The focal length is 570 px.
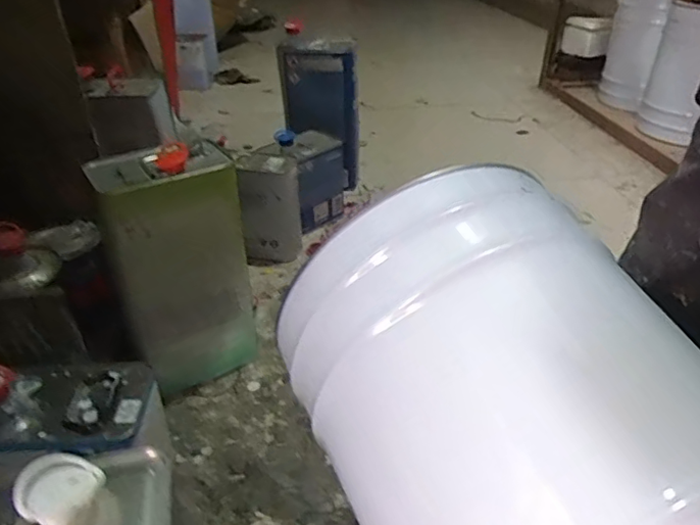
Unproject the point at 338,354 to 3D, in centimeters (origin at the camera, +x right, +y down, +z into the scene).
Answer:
(-0.8, 6.1, 37.7)

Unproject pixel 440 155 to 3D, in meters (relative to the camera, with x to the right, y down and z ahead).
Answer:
(0.245, -0.289, 1.552)

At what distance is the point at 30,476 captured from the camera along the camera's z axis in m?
0.328

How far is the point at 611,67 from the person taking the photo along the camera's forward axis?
164.0 centimetres

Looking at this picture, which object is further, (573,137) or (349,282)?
(573,137)

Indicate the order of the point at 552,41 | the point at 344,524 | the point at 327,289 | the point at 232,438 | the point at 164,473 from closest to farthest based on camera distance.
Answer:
1. the point at 164,473
2. the point at 327,289
3. the point at 344,524
4. the point at 232,438
5. the point at 552,41

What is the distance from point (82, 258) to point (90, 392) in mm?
211

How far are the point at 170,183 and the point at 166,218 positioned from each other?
0.048 m

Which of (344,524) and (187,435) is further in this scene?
(187,435)

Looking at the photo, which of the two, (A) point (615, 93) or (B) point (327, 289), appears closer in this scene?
(B) point (327, 289)

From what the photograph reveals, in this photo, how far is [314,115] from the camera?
114.4 cm

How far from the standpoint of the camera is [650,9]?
4.697ft

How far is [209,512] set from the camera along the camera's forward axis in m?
0.662

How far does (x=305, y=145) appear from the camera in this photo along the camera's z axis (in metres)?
1.105

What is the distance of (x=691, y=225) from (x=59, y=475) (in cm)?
44.8

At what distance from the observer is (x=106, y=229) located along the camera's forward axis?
66.4cm

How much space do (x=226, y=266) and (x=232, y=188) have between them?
0.114 metres

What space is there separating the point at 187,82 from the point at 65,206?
113.6 cm

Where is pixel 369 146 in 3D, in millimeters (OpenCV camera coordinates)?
(52, -305, 1509)

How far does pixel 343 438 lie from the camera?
0.378m

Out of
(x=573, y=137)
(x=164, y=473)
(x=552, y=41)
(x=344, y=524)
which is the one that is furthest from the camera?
(x=552, y=41)

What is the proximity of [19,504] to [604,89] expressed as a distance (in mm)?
1742

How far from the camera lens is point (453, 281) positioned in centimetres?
34.5
